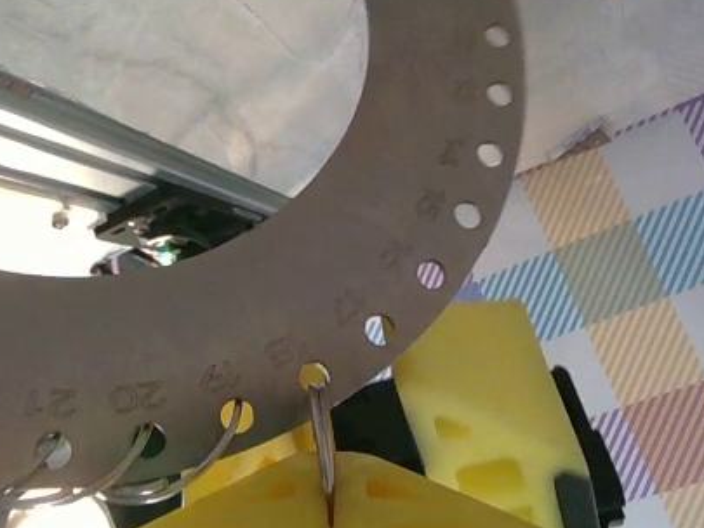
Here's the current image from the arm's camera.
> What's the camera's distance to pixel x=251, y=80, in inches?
13.4
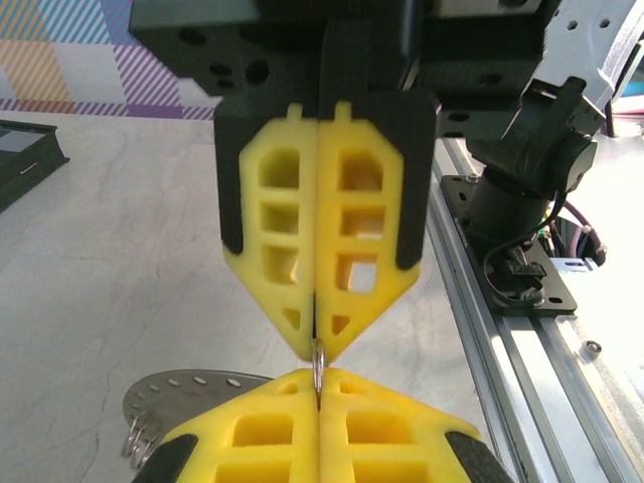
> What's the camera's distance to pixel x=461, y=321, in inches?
12.2
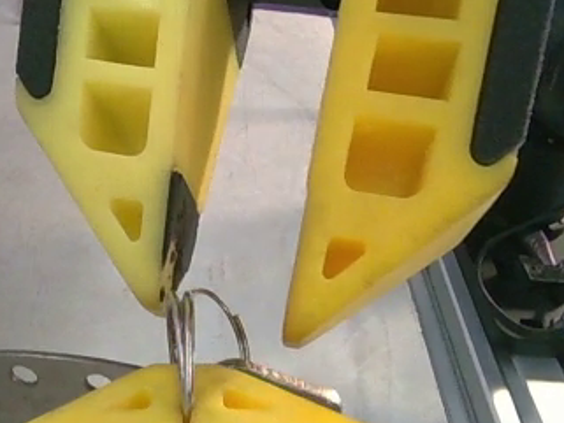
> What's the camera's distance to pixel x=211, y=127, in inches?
4.8
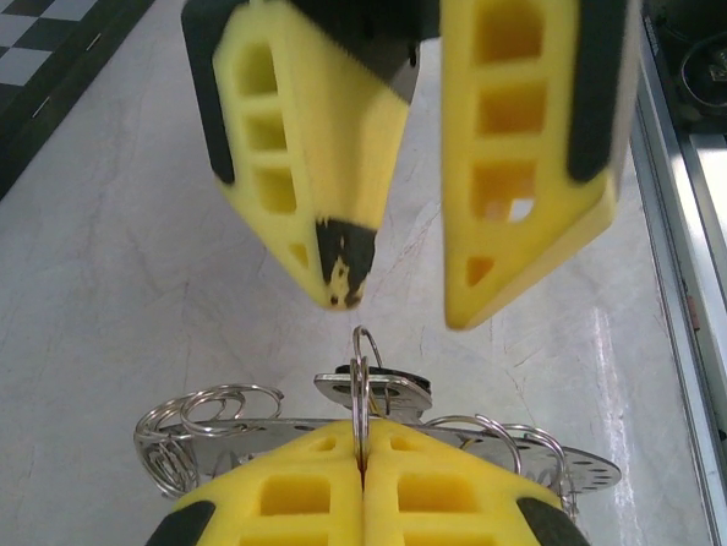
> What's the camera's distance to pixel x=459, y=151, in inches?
3.0
